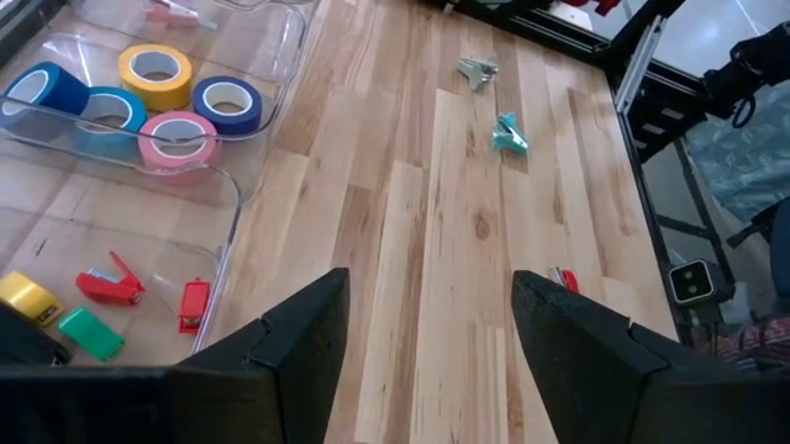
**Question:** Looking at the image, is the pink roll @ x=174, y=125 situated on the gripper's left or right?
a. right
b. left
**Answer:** b

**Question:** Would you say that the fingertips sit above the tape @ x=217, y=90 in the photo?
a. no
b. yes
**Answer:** a

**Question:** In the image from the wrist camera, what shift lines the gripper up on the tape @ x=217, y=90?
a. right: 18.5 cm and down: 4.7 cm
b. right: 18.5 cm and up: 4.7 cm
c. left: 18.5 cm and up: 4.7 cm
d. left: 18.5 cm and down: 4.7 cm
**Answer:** c

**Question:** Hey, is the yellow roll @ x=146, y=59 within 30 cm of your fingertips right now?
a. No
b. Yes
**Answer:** a

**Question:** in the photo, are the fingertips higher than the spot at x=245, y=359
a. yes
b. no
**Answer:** a

